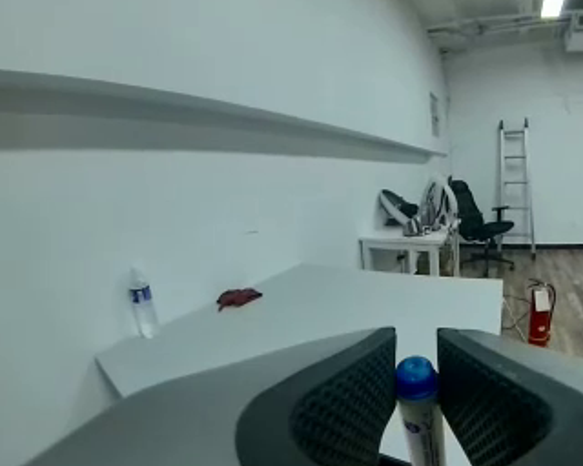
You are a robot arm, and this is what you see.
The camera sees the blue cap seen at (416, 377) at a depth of 96 mm.
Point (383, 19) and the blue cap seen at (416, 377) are 2333 mm apart.
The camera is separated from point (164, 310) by 939 mm.
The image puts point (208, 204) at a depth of 1044 mm.
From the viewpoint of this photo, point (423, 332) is 660 mm away.
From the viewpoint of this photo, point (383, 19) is 1637 mm away.
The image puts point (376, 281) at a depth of 1067 mm.
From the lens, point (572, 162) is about 2159 mm away.
